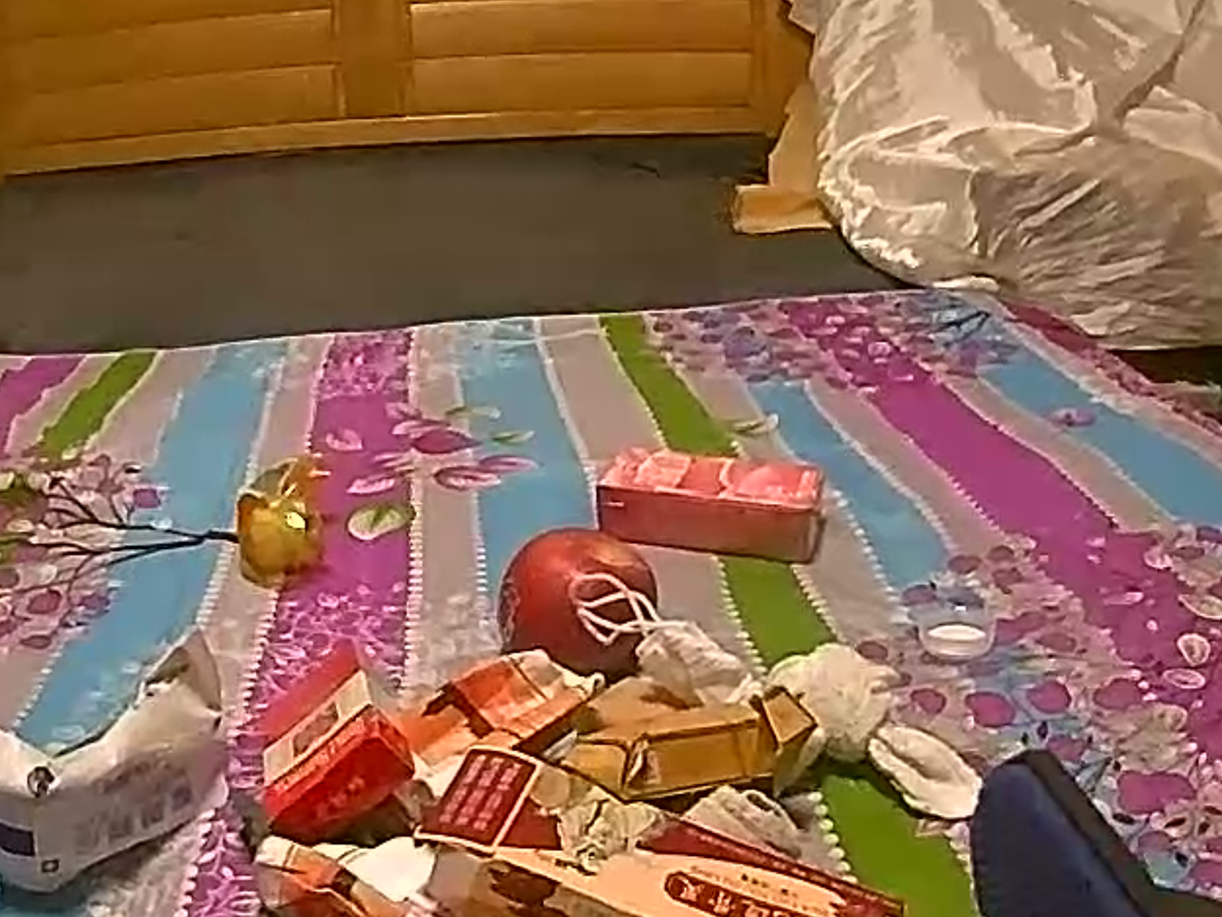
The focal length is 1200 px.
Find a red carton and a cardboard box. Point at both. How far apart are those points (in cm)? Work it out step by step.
Red carton: pixel (691, 503), depth ~ 70.7 cm
Cardboard box: pixel (583, 873), depth ~ 37.5 cm
Offset across the image ~ 14.0 cm
Depth offset = 70.7 - 37.5 = 33.2 cm
Straight-line distance = sqrt(offset across the image**2 + depth offset**2) = sqrt(14.0**2 + 33.2**2) = 36.0 cm
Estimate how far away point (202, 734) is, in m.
0.479
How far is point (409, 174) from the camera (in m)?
1.780
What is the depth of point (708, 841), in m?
0.398
